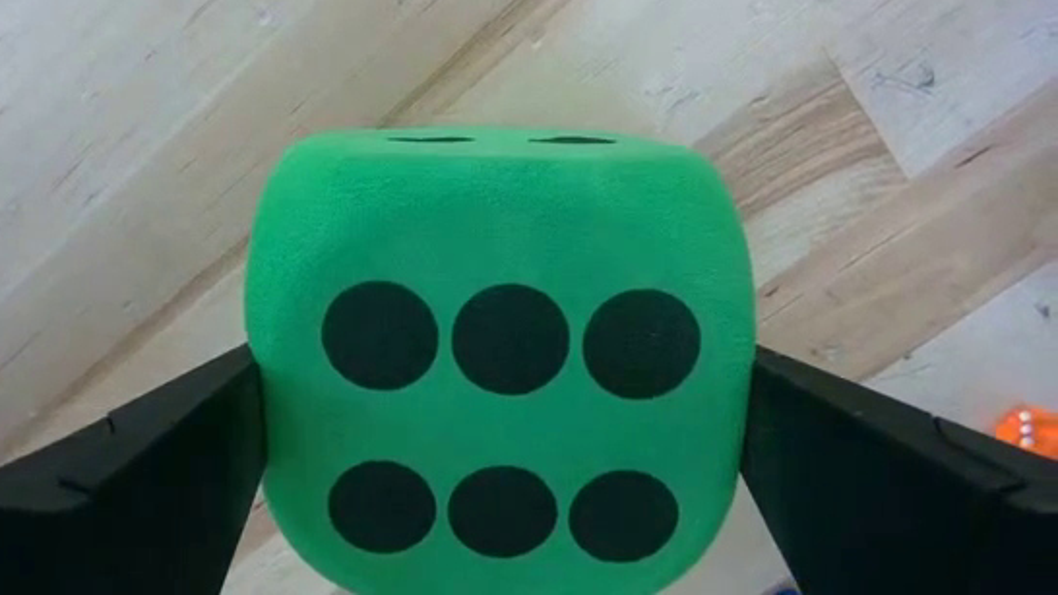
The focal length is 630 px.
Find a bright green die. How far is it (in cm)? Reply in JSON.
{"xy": [498, 380], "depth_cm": 9.1}
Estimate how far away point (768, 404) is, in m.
0.090
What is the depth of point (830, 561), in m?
0.079
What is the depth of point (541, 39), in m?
0.153
